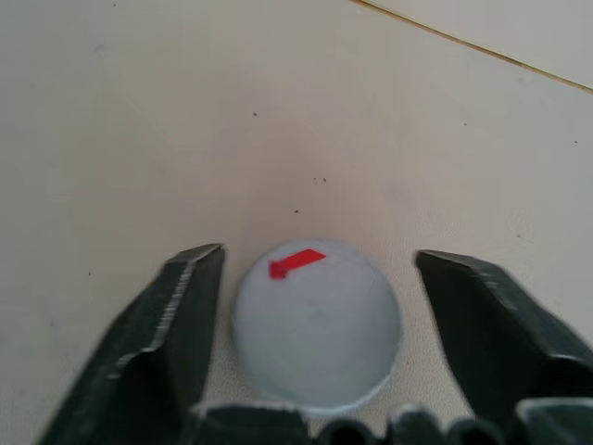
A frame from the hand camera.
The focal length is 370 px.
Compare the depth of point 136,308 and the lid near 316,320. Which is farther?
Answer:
The farther one is the lid near 316,320.
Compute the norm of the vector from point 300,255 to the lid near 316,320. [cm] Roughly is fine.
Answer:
Just about 2 cm.
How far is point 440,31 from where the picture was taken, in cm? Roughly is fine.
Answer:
Estimated at 20 cm.
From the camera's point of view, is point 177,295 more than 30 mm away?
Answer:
Yes.
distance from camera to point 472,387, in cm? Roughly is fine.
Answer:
Looks like 7 cm.
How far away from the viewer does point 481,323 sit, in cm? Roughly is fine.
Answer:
7 cm or so.
